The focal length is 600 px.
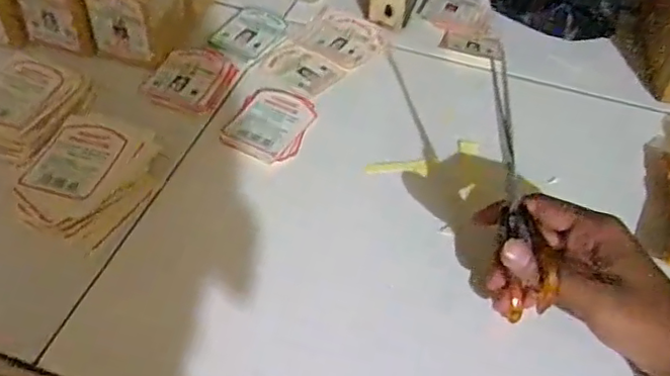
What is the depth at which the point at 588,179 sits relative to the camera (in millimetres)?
496

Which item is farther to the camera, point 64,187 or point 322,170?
point 322,170

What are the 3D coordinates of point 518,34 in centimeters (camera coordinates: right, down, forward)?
(18.9, -15.8, 61.6)

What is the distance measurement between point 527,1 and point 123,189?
447 millimetres

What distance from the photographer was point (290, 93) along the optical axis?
542 millimetres

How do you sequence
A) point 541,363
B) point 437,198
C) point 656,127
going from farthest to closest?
point 656,127 → point 437,198 → point 541,363

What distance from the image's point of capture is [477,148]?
50.0 cm

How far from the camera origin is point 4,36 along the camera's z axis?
55.1 centimetres

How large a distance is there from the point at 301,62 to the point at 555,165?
250mm

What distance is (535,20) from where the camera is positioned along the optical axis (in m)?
0.618

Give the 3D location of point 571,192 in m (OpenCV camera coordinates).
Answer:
(0.190, 0.004, 0.479)

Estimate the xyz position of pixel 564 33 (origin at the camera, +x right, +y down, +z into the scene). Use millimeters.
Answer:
(235, -158, 609)

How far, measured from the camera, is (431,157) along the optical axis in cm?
50.5

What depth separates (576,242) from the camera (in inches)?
14.67

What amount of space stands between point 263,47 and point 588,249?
35.6 centimetres

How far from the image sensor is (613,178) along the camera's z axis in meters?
0.499

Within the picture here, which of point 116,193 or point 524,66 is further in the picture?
point 524,66

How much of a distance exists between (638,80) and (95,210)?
19.76 inches

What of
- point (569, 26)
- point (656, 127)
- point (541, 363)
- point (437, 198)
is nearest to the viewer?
point (541, 363)

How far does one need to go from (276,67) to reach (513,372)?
1.098 ft

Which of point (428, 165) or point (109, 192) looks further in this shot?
point (428, 165)

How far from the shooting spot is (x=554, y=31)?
0.610m

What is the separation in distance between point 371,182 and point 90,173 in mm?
214
